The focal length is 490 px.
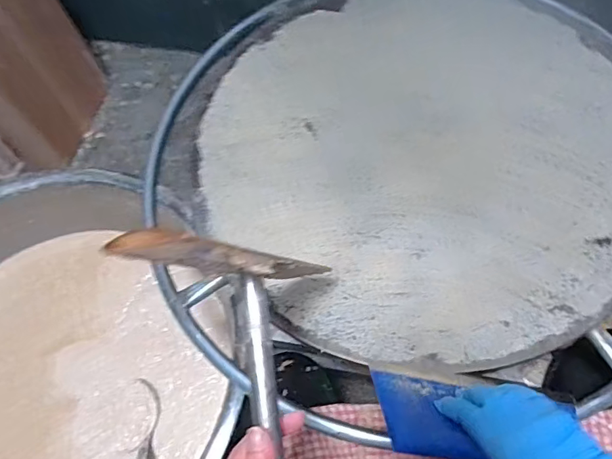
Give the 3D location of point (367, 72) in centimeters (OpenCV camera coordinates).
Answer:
(8.4, -20.6, 65.2)

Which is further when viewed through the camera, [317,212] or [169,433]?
[169,433]

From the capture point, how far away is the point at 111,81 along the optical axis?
1.450m

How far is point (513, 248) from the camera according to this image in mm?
523

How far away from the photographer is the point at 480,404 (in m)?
0.368

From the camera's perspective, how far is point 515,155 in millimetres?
576

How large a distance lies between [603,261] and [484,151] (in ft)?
0.610

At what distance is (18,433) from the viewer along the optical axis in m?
0.780

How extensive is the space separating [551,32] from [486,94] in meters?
0.151

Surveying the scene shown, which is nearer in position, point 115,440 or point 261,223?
point 261,223

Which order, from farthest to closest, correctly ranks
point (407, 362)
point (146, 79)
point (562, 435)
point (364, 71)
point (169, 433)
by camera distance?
point (146, 79), point (169, 433), point (364, 71), point (407, 362), point (562, 435)

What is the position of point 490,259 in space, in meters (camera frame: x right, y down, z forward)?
(0.204, 0.033, 0.520)

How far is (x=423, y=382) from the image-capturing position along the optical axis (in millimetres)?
441

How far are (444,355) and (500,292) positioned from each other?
0.305 feet

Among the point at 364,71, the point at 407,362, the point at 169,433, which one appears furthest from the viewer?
the point at 169,433

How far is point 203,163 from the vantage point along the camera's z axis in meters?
0.625

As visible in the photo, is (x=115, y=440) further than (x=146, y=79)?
No

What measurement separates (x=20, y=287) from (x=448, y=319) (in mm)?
729

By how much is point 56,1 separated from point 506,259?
118.6 cm

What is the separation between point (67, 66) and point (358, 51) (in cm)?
90.4

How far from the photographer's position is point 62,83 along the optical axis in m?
1.275

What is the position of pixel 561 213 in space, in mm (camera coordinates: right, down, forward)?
(294, -19, 536)

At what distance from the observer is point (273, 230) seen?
56.6 centimetres
